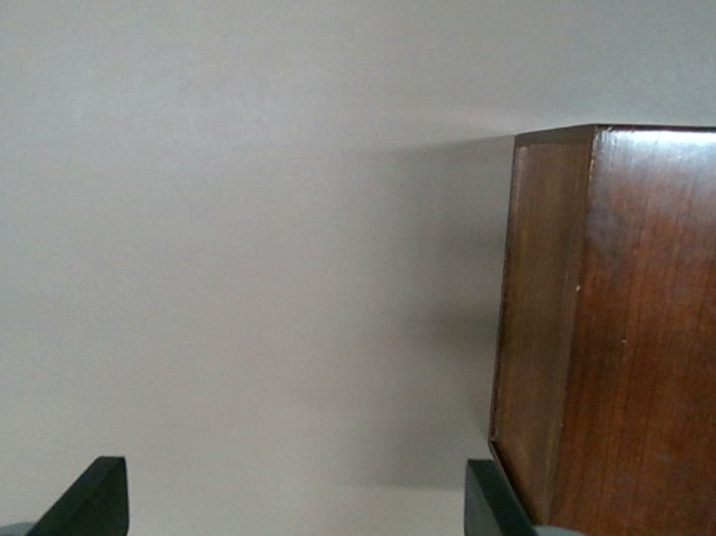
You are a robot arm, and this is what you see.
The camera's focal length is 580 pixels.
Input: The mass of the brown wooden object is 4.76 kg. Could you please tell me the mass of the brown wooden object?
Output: The brown wooden object has a mass of 4.76 kg.
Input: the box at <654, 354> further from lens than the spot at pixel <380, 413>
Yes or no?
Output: No.
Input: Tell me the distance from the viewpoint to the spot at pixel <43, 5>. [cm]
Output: 57.8
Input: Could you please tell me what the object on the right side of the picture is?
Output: A glossy brown wooden box-like object
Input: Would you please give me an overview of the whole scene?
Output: A shiny brown wooden object with flat sides and a few small marks stands on the right, casting a soft shadow on a plain, pale background. Two dark gripper fingers reach in from the bottom edge, one at the left and one near the wooden object. The rest of the view is empty.
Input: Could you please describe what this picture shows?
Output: The picture shows a glossy, dark brown wooden box-like object in front of a plain pale surface, with two dark gripper fingers at the bottom edge.
